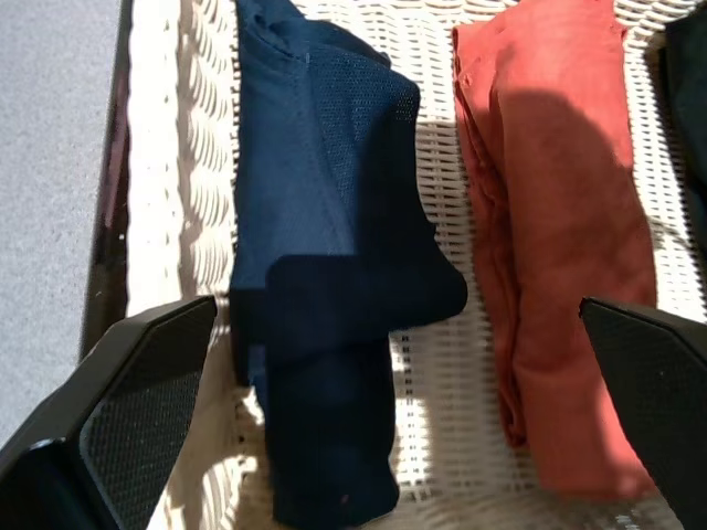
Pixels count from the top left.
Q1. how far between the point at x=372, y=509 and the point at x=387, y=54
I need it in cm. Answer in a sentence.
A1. distance from the point at x=372, y=509 to the point at x=387, y=54 is roughly 22.3cm

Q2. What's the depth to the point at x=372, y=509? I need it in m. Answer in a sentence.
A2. The distance from the camera to the point at x=372, y=509 is 0.178m.

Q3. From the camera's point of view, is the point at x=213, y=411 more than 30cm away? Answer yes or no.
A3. no

